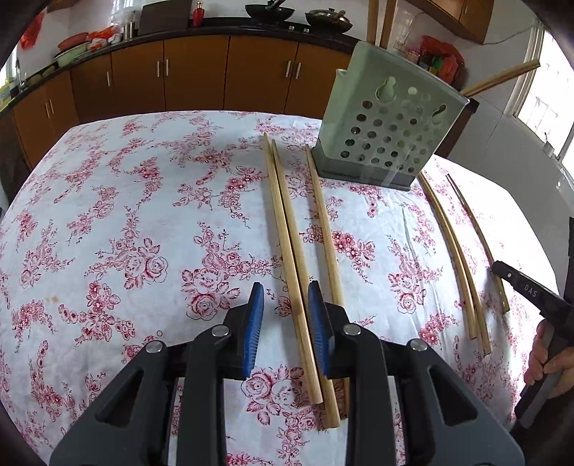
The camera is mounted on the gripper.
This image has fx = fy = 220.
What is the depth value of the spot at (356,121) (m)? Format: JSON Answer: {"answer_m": 0.172}
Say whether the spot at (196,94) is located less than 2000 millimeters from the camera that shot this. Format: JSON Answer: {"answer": true}
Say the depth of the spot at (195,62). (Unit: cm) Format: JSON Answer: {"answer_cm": 87.2}
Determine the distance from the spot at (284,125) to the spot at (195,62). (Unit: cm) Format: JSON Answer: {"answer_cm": 111.4}
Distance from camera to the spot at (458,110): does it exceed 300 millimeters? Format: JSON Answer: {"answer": false}
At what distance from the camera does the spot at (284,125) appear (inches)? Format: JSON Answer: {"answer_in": 10.8}
